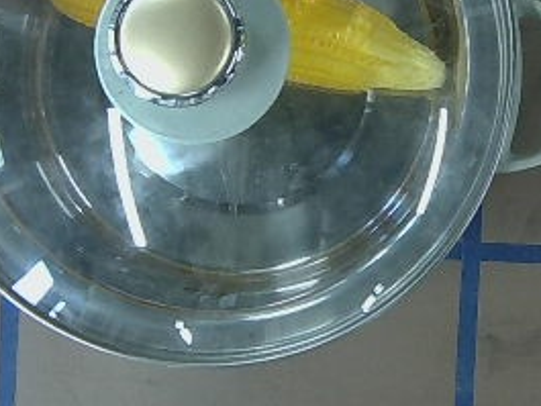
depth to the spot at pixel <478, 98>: 37 cm
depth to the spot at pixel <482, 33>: 37 cm
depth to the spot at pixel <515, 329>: 49 cm
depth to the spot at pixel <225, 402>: 52 cm
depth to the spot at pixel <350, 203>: 46 cm
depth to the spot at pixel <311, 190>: 46 cm
